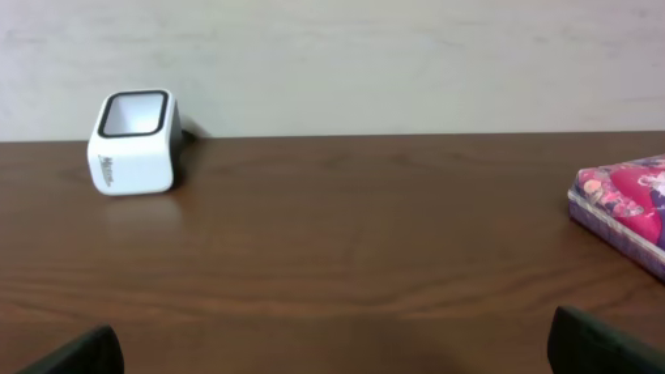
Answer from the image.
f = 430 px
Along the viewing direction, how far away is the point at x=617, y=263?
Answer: Around 14.6 inches
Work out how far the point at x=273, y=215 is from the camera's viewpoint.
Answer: Around 17.4 inches
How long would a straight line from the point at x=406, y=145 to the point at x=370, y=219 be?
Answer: Around 7.4 inches
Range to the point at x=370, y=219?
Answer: Around 17.1 inches
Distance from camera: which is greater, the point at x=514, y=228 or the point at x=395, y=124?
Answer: The point at x=395, y=124
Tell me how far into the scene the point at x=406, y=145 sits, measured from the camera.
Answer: Around 23.1 inches
